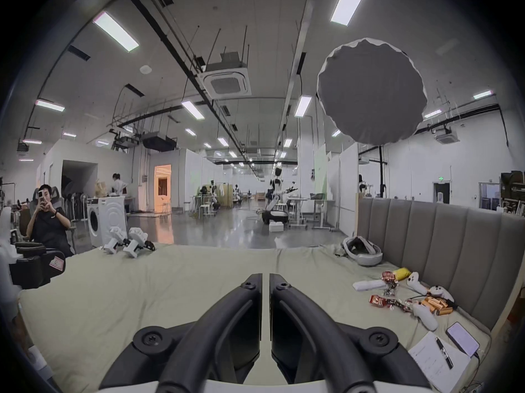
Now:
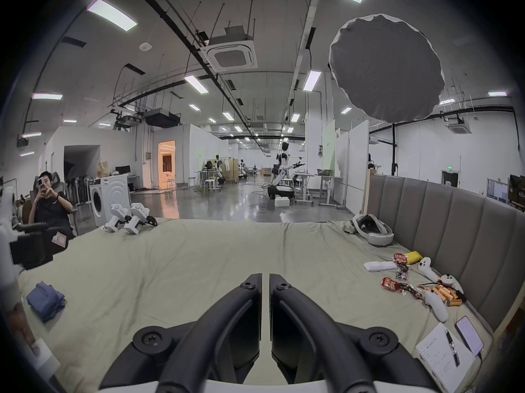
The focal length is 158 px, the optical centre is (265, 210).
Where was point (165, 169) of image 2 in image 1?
[160, 192]
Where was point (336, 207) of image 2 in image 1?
[330, 230]
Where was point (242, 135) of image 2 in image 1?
[236, 161]
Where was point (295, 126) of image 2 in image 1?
[288, 150]
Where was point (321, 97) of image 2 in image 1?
[312, 121]
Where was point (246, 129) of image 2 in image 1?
[241, 154]
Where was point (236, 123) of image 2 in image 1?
[231, 148]
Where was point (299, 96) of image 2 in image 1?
[291, 122]
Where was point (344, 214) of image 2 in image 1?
[338, 236]
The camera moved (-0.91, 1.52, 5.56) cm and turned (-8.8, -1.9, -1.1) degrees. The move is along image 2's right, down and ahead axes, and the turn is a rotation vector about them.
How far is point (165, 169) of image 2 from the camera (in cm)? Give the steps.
In image 1: (160, 192)
Lens distortion: too large to triangulate
Depth ≈ 648.2 cm
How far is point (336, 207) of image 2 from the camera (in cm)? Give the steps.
In image 1: (330, 230)
Lens distortion: small
With the camera's turn undone = (330, 230) rotated by (8.8, 1.9, 1.1) degrees = (335, 207)
Parallax in x = 335 − 336 = -1 px, too small to triangulate
Depth ≈ 347.3 cm
